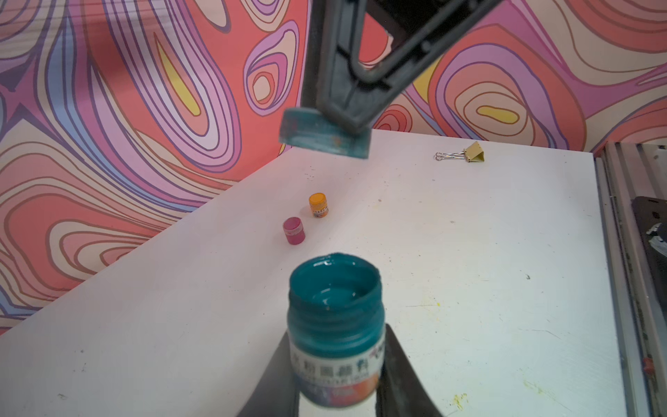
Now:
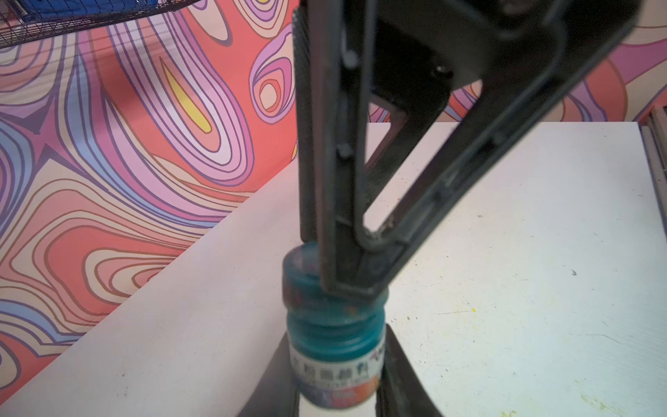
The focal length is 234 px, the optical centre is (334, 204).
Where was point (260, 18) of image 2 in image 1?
[260, 10]
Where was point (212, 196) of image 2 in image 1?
[194, 180]
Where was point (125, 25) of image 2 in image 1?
out of view
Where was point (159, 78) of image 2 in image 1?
[151, 53]
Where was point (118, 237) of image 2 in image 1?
[90, 211]
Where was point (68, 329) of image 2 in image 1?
[23, 302]
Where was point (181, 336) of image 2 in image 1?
[149, 315]
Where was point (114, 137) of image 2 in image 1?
[96, 106]
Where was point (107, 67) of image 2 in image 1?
[97, 34]
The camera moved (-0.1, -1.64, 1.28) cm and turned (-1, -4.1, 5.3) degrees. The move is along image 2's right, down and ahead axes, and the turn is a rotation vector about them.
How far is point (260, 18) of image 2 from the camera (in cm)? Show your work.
In image 1: (260, 10)
Lens distortion: small, but non-square pixels can throw off triangulation
Depth by eye ≈ 59.1 cm
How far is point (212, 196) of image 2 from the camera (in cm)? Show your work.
In image 1: (194, 180)
Lens distortion: small
Without the rotation = (194, 180) rotated by (1, 4.1, -5.3) degrees = (214, 189)
Parallax in y = 189 - 196 = -7 px, too small to triangulate
Depth by eye ≈ 56.3 cm
